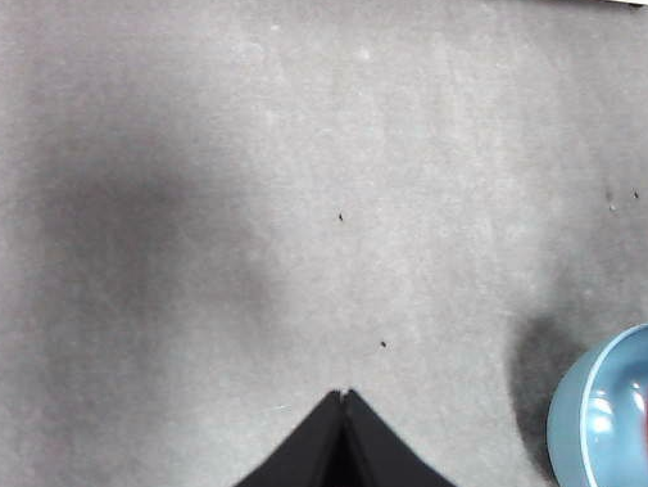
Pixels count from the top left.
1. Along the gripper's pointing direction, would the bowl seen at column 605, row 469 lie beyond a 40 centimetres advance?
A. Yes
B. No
B
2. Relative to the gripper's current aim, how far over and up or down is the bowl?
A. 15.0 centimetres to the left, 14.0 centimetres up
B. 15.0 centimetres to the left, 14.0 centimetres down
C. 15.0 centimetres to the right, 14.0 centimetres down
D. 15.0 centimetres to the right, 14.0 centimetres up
C
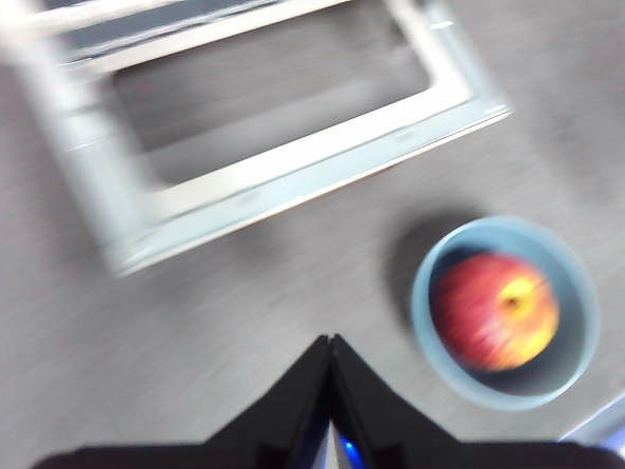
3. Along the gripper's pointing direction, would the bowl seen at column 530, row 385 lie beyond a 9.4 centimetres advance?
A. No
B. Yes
B
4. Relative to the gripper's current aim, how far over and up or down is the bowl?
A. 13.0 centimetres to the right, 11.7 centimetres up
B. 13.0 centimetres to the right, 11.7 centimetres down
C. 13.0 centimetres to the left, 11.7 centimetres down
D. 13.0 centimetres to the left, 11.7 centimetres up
B
